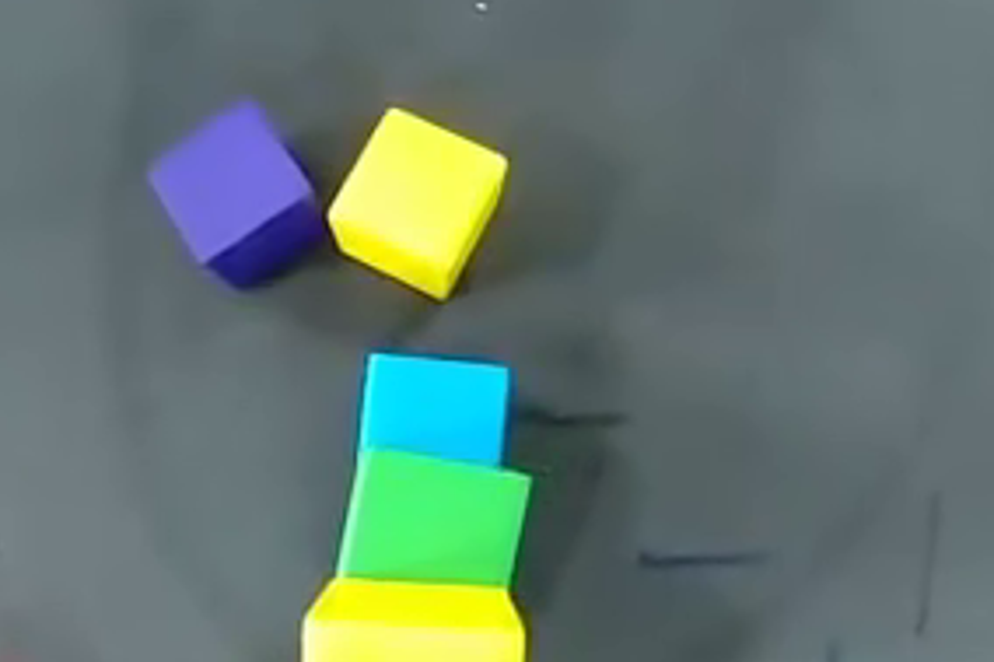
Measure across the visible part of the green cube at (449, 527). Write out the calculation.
True size: about 2.9 cm
Opposite edges: (347, 509), (516, 539)
Apparent size = sqrt((516 - 347)^2 + (539 - 509)^2) = 172 px
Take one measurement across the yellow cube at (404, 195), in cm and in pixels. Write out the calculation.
True size: about 3.3 cm
Opposite edges: (350, 168), (482, 234)
Apparent size = sqrt((482 - 350)^2 + (234 - 168)^2) = 148 px
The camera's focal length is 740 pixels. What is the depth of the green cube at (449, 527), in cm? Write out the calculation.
Depth = focal length * true size / apparent size = 740 * 2.9 / 172 = 12.5 cm
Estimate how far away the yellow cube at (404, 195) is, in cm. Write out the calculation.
Depth = focal length * true size / apparent size = 740 * 3.3 / 148 = 16.5 cm
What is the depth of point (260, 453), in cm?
18.3
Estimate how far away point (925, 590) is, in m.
0.183
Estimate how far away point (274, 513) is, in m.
0.183
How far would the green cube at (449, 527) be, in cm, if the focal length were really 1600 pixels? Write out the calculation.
Depth = focal length * true size / apparent size = 1600 * 2.9 / 172 = 27.0 cm
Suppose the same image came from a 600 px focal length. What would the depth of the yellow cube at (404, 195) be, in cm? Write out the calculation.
Depth = focal length * true size / apparent size = 600 * 3.3 / 148 = 13.4 cm
